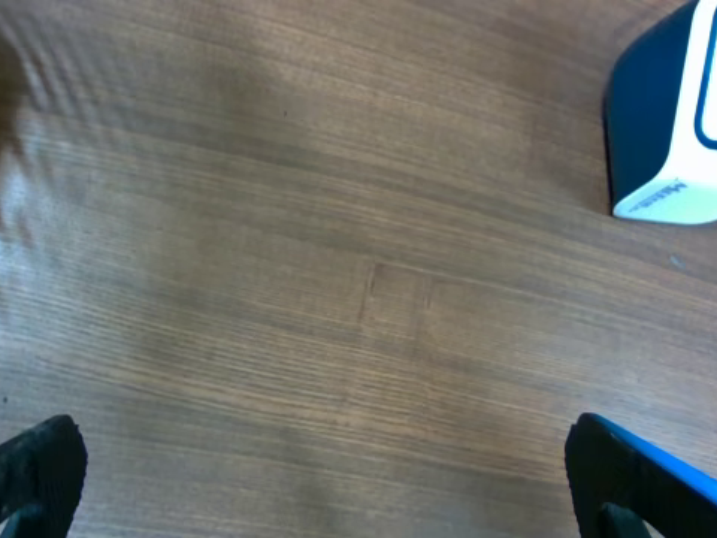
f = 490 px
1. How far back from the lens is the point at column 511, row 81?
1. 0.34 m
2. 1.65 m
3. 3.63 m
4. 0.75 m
1.
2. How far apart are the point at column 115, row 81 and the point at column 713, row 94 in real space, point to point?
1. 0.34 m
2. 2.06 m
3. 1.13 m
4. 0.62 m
1.
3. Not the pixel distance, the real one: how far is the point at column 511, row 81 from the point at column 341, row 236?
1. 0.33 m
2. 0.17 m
2.
